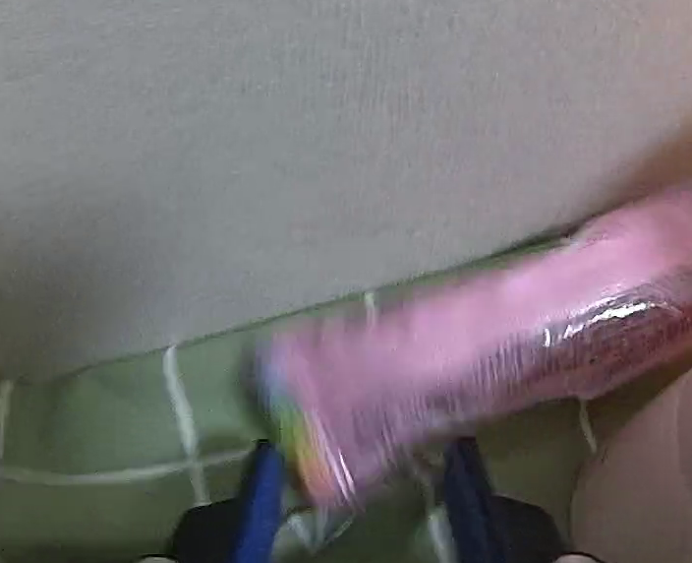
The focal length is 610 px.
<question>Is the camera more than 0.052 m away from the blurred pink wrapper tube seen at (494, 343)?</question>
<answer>Yes</answer>
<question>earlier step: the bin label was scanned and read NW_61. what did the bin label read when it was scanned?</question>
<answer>it read NW_61.</answer>
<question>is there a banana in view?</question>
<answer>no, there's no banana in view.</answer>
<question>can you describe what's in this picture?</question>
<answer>a shiny pink package lies between two dark blue gripper fingers, over a green cloth with white lines and next to a plain greyish surface.</answer>
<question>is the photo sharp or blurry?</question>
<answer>it's rather blurry, especially around the middle.</answer>
